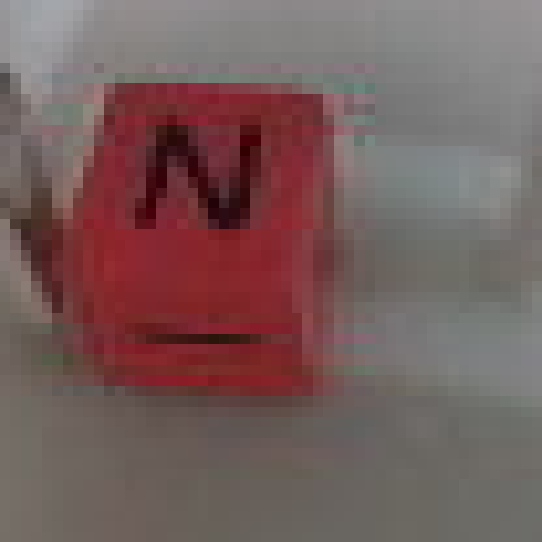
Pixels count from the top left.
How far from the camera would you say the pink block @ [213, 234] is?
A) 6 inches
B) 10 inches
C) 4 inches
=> A
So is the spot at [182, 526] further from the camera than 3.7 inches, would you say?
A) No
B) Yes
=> B
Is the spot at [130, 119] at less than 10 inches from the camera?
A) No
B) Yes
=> B
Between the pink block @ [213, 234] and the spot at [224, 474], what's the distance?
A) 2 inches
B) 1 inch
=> A
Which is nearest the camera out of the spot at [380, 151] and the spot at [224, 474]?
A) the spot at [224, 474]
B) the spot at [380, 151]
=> A
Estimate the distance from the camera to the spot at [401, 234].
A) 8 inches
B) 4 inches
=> A
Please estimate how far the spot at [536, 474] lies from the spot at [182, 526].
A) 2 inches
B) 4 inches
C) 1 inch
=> A
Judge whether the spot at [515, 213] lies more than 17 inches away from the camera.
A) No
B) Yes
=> A
